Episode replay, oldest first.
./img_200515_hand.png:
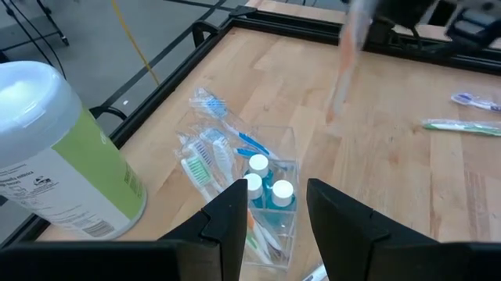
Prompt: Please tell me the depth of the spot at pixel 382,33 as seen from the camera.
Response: 55.6cm or so.

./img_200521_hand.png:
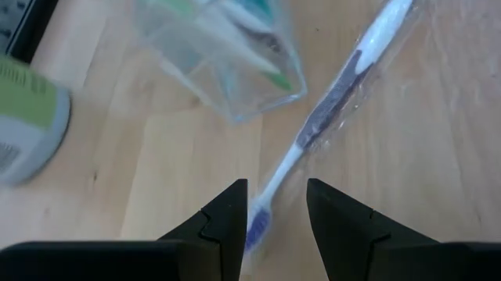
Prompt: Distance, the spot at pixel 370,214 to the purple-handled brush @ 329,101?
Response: Roughly 8.5cm.

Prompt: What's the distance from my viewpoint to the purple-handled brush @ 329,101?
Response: Its depth is about 14.4cm.

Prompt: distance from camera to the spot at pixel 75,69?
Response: 25.9cm from the camera.

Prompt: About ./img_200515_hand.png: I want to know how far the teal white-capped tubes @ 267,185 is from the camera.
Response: 29.1cm, roughly.

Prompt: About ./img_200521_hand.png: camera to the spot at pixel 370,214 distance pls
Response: 7.2cm or so.

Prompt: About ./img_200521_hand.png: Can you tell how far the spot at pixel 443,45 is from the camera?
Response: It's roughly 13.1cm from the lens.

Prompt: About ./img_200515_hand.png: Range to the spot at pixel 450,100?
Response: Looks like 47.7cm.

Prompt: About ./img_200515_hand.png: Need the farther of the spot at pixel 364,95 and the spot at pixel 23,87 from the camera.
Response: That's the spot at pixel 364,95.

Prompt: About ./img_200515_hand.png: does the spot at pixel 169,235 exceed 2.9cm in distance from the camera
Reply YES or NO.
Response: YES

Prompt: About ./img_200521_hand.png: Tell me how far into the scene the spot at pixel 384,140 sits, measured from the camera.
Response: 12.6cm or so.

